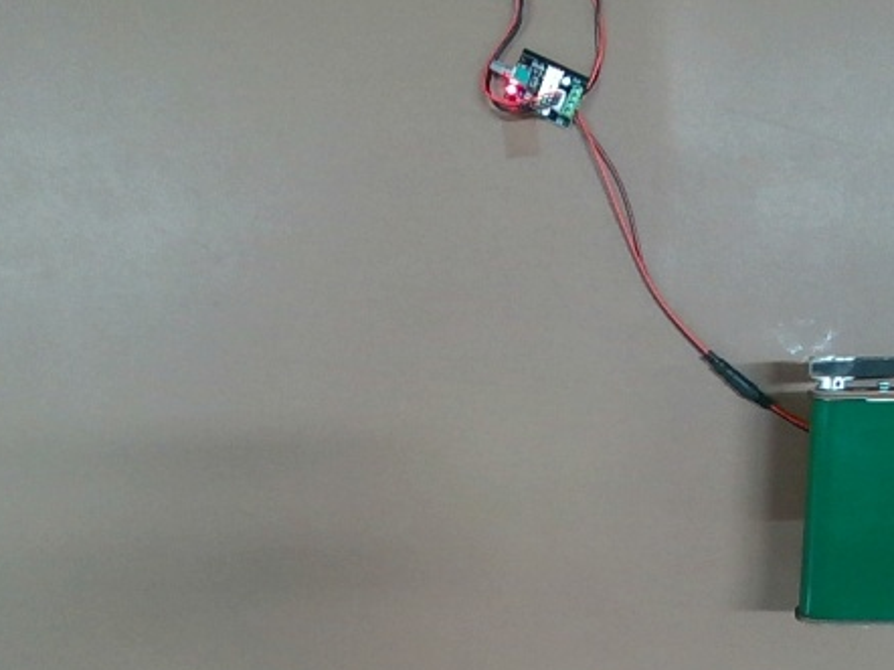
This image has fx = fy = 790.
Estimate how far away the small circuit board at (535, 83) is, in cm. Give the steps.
Physical size ≈ 5.3 cm
Endpoints: (507, 71), (579, 104)
Size in the image = √((579 - 507)² + (104 - 71)²) = 79 px
Depth = focal length · physical size / size in the image = 790 · 5.3 / 79 = 53.0 cm
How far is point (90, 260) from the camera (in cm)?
57.5
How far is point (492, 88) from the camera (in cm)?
53.2
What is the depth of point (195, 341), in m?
0.58
